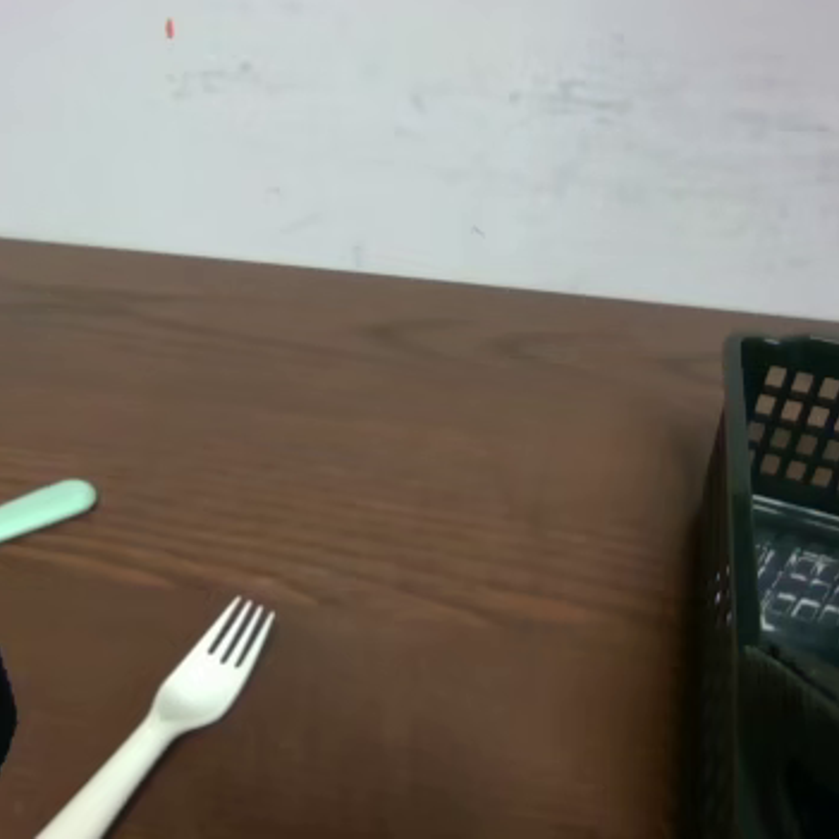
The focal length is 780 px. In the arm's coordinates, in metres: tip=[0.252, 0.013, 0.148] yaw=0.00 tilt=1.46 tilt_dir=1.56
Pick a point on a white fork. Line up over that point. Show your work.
White fork: pixel (173, 711)
Spot straight below the gripper: below the picture
Gap right in the picture ≈ -0.053 m
Gap up in the picture ≈ 0.110 m
Picture right, in the arm's axes = (cos(yaw), sin(yaw)) = (cos(0.00), sin(0.00)) = (1.000, 0.000)
Picture up, in the arm's axes = (-sin(yaw), cos(yaw)) = (0.000, 1.000)
Move = gap right × picture right + gap up × picture up = -0.053 × (1.000, 0.000) + 0.110 × (0.000, 1.000) = (-0.053, 0.110) m
New position = tip + move = (0.252, 0.013) + (-0.053, 0.110) = (0.199, 0.123) m
Distance to move = √((-0.053)² + 0.110²) = 0.122 m
Lined up to begin with (within 0.02 m)? 0.122 ≥ 0.02, so no
